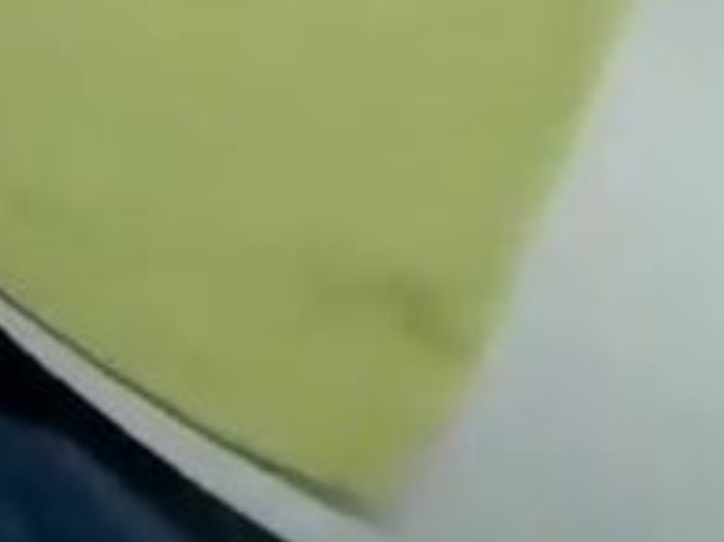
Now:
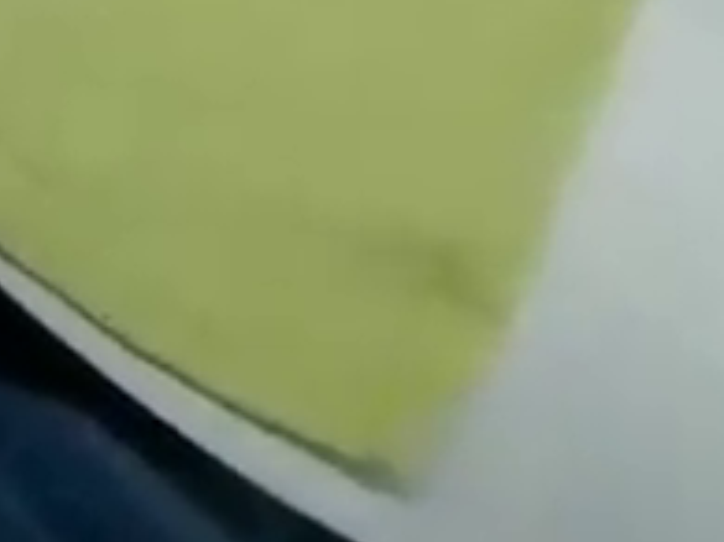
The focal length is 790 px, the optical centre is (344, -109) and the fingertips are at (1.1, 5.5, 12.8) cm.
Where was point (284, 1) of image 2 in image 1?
[266, 47]
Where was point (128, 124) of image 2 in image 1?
[114, 162]
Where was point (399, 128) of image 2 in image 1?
[374, 172]
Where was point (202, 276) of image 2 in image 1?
[185, 311]
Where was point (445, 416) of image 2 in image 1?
[417, 450]
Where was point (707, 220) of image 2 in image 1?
[681, 258]
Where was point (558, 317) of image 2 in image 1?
[527, 355]
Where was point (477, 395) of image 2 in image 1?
[447, 429]
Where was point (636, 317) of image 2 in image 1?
[608, 354]
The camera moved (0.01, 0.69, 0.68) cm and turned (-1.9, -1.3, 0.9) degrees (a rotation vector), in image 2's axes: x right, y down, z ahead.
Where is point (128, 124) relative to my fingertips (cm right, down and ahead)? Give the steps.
Match in image 1: (114, 162)
Lens distortion: too large to triangulate
Depth by eye ≈ 19.0 cm
Right of the camera ≈ -5.5 cm
Down from the camera ≈ 6.0 cm
From the fingertips = (right, down, depth) − fingertips = (-5.5, 6.0, 19.0) − (1.1, 5.5, 12.8) = (-6.6, 0.5, 6.2) cm
Is that point where the fingertips would close? no
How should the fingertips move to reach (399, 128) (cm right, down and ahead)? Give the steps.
Match in image 1: (374, 172)
Lens distortion: too large to triangulate
Depth by eye ≈ 17.8 cm
Right of the camera ≈ 1.3 cm
Down from the camera ≈ 5.5 cm
From the fingertips = (right, down, depth) − fingertips = (1.3, 5.5, 17.8) − (1.1, 5.5, 12.8) = (0.2, 0.0, 5.0) cm
Is that point where the fingertips would close? no
